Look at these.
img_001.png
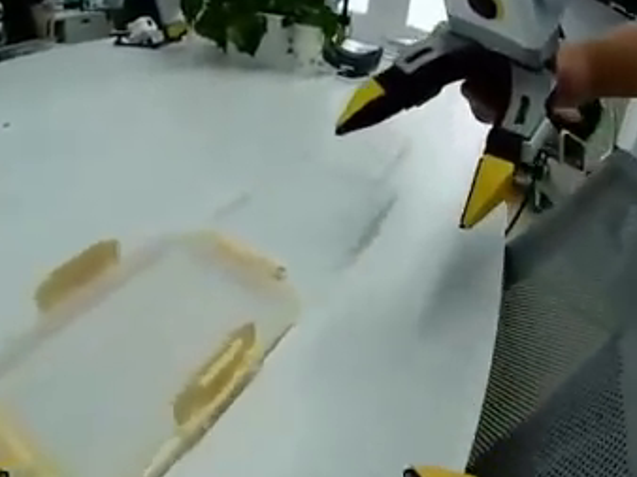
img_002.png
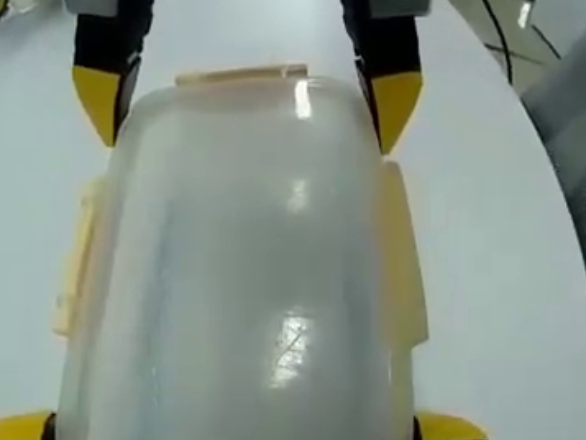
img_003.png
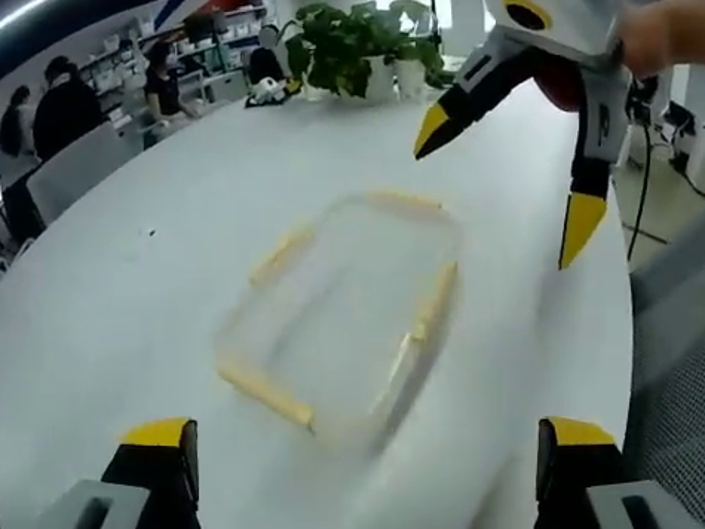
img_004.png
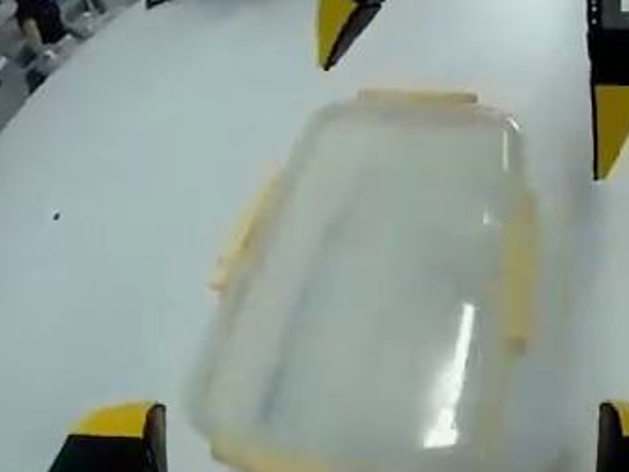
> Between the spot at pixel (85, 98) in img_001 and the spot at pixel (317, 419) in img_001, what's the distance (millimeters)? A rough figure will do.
570 mm
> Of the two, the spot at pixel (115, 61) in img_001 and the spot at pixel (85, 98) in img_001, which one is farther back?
The spot at pixel (115, 61) in img_001
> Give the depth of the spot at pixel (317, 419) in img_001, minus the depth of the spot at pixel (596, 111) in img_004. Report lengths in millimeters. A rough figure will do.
60 mm
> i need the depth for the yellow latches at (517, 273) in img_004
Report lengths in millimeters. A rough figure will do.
187 mm
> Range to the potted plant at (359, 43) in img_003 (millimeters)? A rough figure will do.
548 mm
